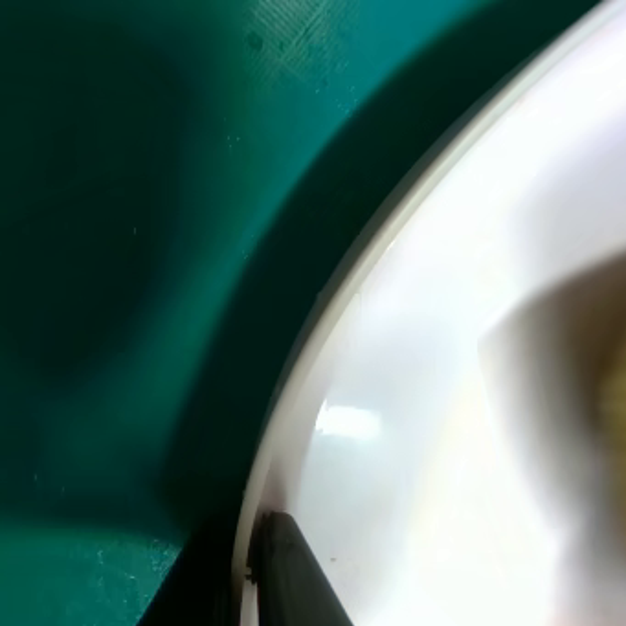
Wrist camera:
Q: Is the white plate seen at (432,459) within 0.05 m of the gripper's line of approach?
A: Yes
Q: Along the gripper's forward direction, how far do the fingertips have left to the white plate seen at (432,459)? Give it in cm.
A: 0.6 cm.
